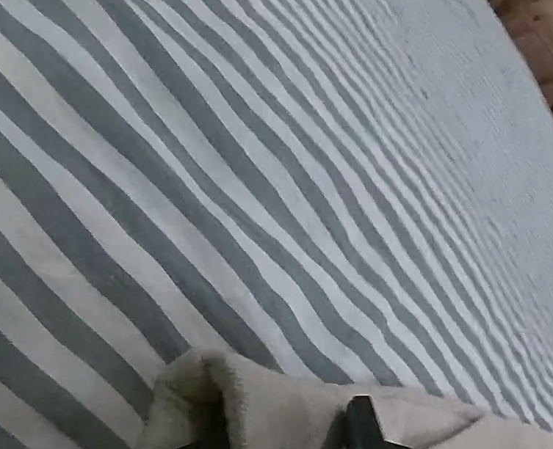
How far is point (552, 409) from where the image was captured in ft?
0.95

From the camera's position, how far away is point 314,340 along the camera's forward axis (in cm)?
13.3

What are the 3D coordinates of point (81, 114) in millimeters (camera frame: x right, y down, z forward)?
(-49, -29, 105)

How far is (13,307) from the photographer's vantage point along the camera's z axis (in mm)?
79

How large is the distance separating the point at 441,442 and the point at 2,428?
0.548 ft

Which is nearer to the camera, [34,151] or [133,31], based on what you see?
[34,151]

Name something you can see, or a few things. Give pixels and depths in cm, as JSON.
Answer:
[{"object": "striped bedsheet", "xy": [71, 124], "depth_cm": 10.2}]

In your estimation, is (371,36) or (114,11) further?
(371,36)

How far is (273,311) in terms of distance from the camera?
12.6 cm

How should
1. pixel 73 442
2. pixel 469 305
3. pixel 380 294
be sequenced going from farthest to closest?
pixel 469 305, pixel 380 294, pixel 73 442

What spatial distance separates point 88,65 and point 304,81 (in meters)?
0.10

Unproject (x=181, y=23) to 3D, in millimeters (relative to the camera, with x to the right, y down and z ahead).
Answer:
(-33, -70, 141)

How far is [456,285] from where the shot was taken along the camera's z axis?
8.52 inches

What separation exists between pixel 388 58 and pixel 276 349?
20.7 centimetres

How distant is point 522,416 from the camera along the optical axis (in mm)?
236

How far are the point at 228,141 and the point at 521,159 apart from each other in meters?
0.43

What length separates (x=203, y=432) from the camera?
9.6 cm

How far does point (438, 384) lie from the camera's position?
0.17 metres
